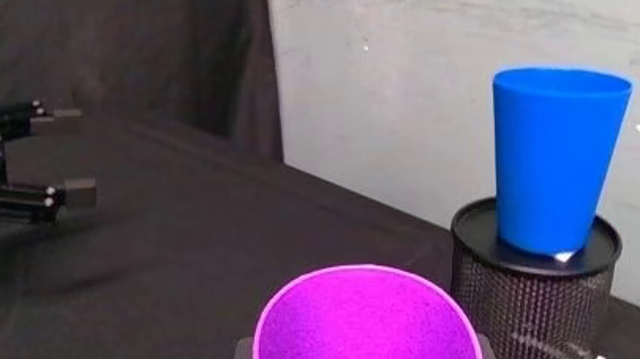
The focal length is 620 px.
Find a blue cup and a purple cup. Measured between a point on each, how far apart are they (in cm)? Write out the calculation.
Blue cup: at (558, 119), depth ≈ 27.3 cm
Purple cup: at (368, 358), depth ≈ 16.9 cm
Gap across the image ≈ 11.7 cm
Depth gap = 27.3 - 16.9 = 10.4 cm
Distance = √(gap across the image² + depth gap²) = √(11.7² + 10.4²) = 15.7 cm
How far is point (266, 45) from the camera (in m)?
1.098
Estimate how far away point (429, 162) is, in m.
0.907
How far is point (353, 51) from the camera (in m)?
0.971
